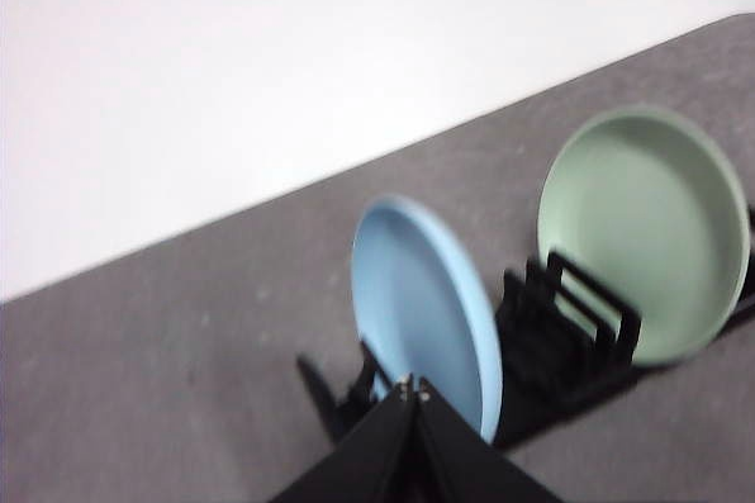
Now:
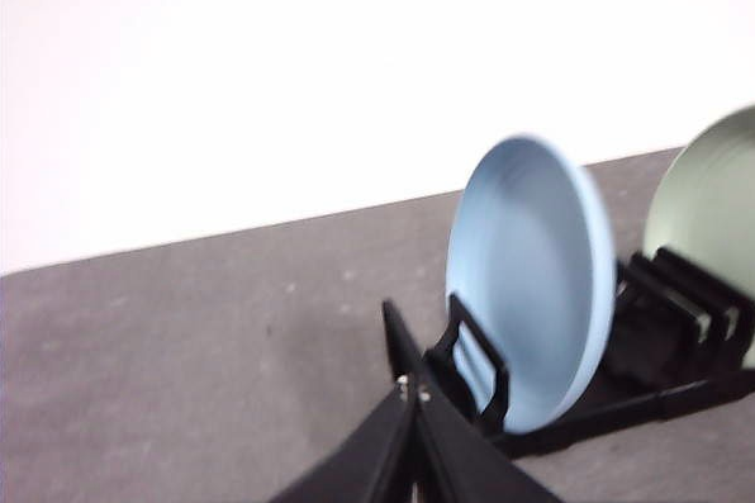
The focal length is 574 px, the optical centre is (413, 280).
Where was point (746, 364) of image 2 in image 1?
[636, 362]
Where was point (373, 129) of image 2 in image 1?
[258, 120]
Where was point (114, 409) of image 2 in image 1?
[53, 500]
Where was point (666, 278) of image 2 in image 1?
[557, 287]
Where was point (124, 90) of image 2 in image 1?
out of view
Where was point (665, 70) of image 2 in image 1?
[549, 5]
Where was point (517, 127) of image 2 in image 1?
[409, 89]
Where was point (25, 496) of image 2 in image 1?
out of view
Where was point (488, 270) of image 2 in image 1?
[392, 306]
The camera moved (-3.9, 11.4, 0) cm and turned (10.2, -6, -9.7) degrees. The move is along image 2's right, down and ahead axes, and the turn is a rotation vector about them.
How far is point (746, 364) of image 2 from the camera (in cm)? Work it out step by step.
Match in image 1: (636, 362)
Lens distortion: small
Corrected for the turn = (636, 362) rotated by (-10.2, 6, 9.7) degrees = (693, 523)
Disparity in y = 523 − 364 = 159 px
Pixels from centre = 523 − 280 = 243 px
Depth = (focal length × move down − pixels from centre × move ahead) / disparity = (574 × 11.4 − 243 × 0) / 159 = (6543.6 − 0) / 159 = 6543.6 / 159 = 41.2 cm
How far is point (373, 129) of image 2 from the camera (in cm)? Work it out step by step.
Match in image 1: (258, 120)
Lens distortion: small
Corrected for the turn = (258, 120) rotated by (-10.2, 6, 9.7) degrees = (344, 210)
Disparity in y = 210 − 129 = 81 px
Pixels from centre = 210 − 280 = -70 px
Depth = (focal length × move down − pixels from centre × move ahead) / disparity = (574 × 11.4 − (-70) × 0) / 81 = (6543.6 − 0) / 81 = 6543.6 / 81 = 80.8 cm
